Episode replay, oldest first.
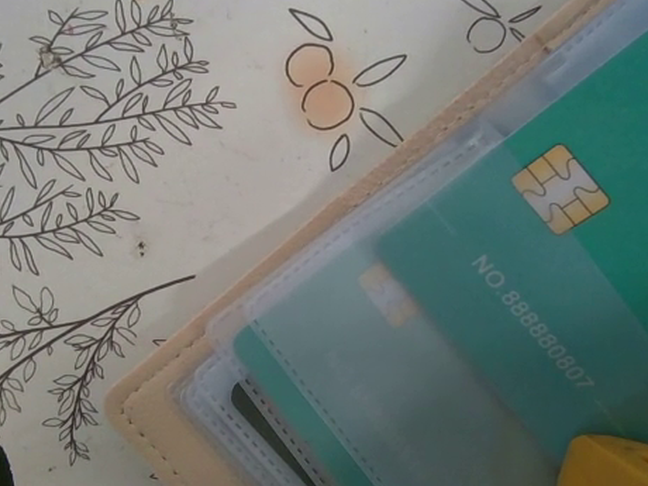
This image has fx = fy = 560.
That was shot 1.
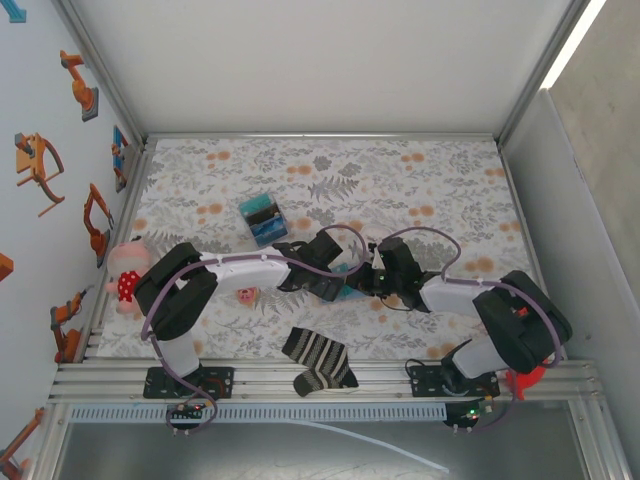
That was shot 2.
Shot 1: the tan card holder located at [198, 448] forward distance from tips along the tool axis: 12 millimeters
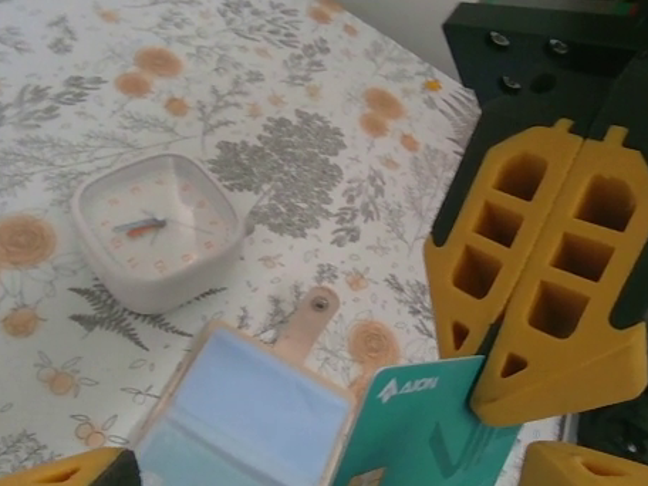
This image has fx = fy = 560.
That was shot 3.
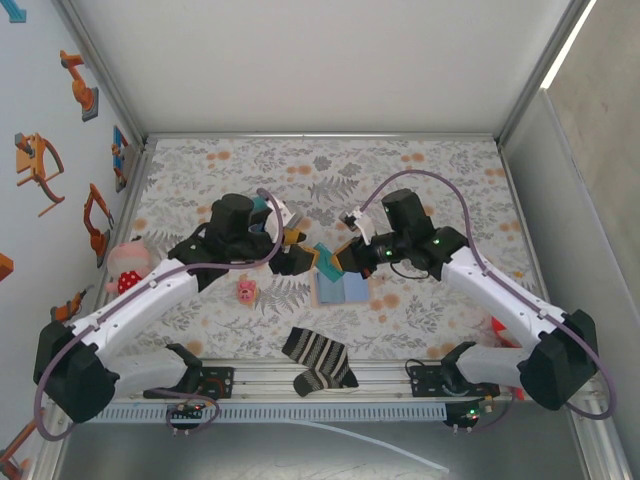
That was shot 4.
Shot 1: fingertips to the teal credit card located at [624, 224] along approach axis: 8 millimeters
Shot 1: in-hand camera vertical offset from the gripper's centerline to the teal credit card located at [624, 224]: up 41 millimeters
